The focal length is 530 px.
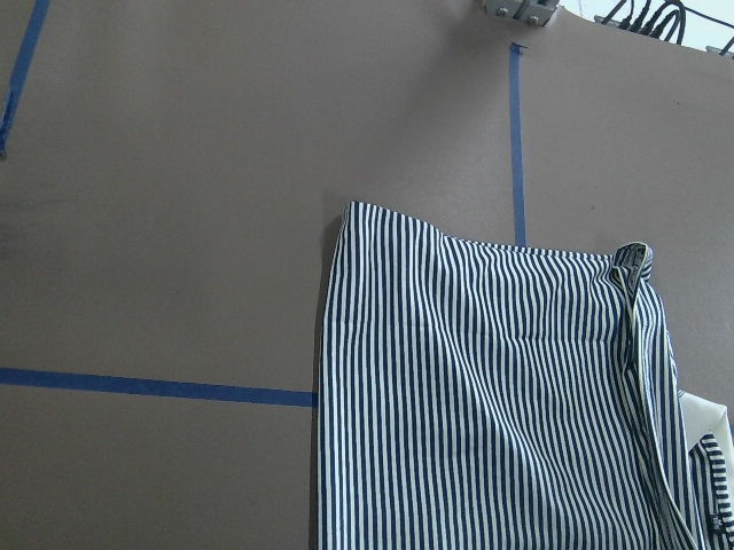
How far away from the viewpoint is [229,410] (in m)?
0.35

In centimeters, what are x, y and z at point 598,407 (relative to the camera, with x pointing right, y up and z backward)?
(17.8, -10.0, -41.3)

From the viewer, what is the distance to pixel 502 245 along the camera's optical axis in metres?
0.44

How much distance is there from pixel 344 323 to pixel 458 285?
0.10m

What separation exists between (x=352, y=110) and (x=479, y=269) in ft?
0.56

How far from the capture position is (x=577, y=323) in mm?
433

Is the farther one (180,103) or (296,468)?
(180,103)

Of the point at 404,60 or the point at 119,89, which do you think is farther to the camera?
the point at 404,60

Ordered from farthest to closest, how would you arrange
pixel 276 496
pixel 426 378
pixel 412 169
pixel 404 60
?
1. pixel 404 60
2. pixel 412 169
3. pixel 426 378
4. pixel 276 496

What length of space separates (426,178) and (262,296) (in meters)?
0.17

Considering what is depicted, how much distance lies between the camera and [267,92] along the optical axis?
43.1 centimetres

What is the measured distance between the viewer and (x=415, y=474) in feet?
1.20

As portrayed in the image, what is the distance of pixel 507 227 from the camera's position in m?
0.45

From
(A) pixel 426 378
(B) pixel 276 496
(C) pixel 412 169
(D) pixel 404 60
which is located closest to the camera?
(B) pixel 276 496

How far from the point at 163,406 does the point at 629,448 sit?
339 mm

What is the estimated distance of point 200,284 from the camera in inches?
14.62

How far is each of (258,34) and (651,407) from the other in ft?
1.43

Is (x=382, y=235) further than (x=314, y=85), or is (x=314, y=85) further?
(x=314, y=85)

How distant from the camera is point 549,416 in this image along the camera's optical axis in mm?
402

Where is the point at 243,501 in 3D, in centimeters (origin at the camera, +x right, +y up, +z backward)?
(-7.8, -14.1, -33.7)

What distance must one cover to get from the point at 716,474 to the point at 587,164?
278 mm

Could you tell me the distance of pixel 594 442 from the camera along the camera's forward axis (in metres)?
0.40

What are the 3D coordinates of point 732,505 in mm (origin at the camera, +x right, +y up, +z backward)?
(281, -176, -409)
